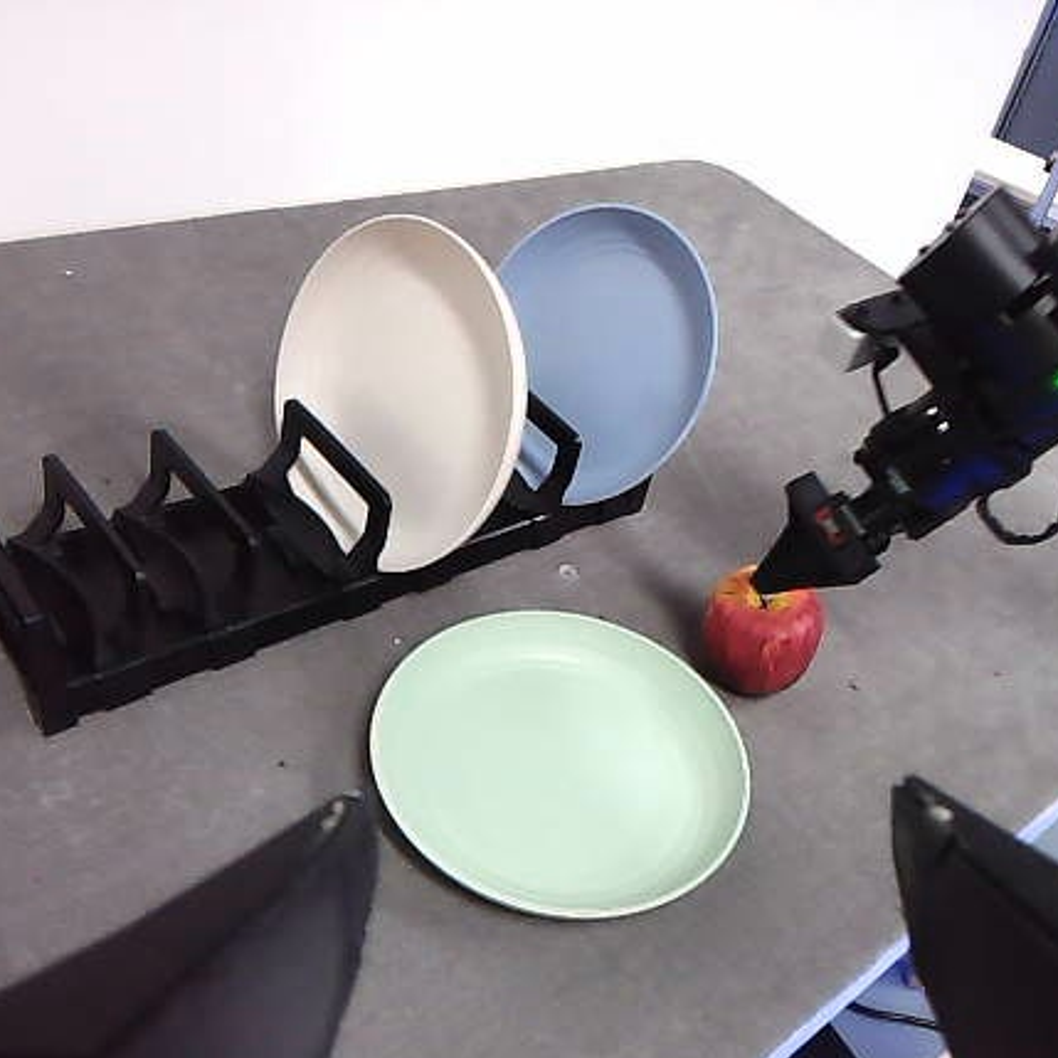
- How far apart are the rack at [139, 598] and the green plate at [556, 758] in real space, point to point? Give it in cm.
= 23.2
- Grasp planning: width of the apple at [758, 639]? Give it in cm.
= 6.6
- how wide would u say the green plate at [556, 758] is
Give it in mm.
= 196
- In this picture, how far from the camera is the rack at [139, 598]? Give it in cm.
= 58.3
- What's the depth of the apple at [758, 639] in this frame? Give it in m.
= 0.638
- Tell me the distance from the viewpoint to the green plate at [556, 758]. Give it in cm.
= 60.0
